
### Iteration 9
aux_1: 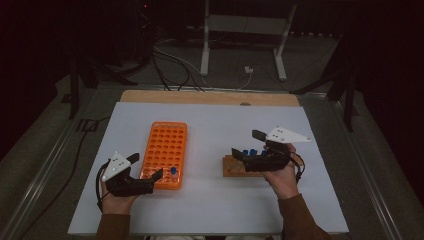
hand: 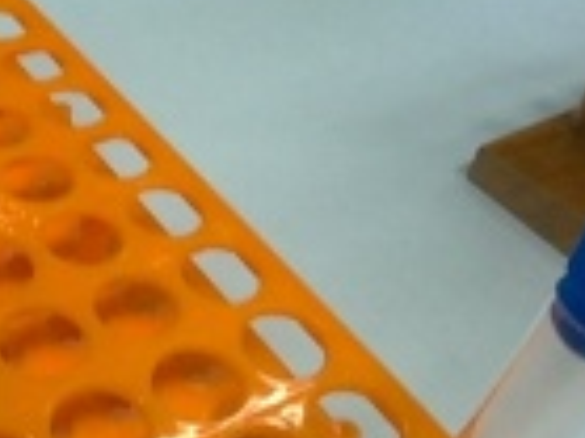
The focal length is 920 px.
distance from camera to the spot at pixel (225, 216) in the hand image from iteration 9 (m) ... 0.220

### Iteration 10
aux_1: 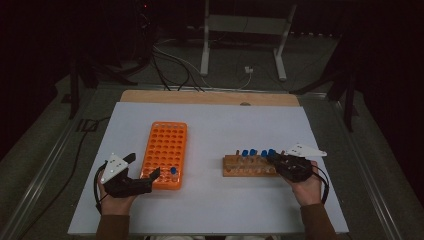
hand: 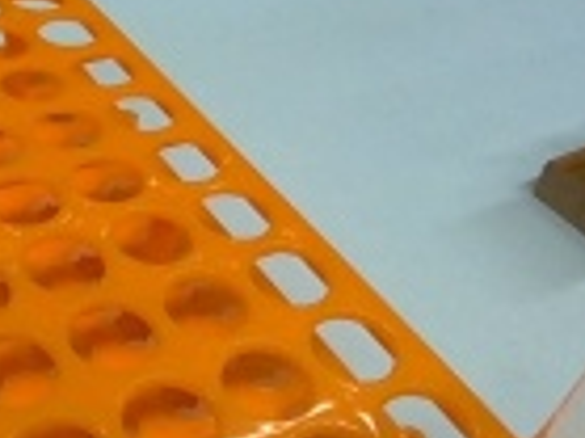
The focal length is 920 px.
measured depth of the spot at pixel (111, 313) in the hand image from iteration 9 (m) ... 0.193
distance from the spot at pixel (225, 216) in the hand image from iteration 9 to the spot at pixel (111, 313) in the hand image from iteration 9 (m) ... 0.041
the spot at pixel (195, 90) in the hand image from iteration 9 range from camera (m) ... 0.344
